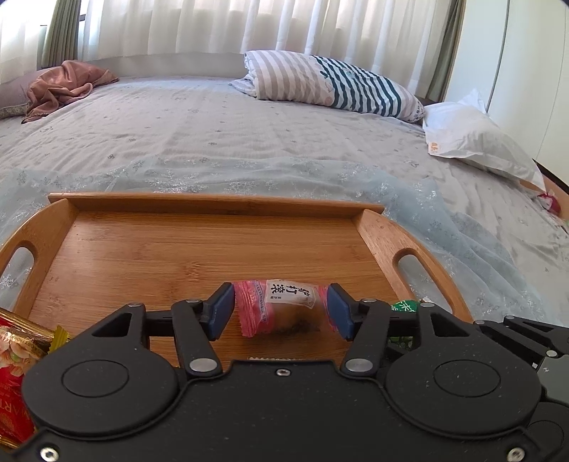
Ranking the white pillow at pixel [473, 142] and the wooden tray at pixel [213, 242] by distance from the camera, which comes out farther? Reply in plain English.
My answer is the white pillow.
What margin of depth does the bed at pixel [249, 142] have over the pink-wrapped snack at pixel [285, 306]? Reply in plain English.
30.8 cm behind.
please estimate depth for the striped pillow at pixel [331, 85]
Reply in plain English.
It's 96.4 cm away.
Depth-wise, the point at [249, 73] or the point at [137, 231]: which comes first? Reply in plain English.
That would be the point at [137, 231].
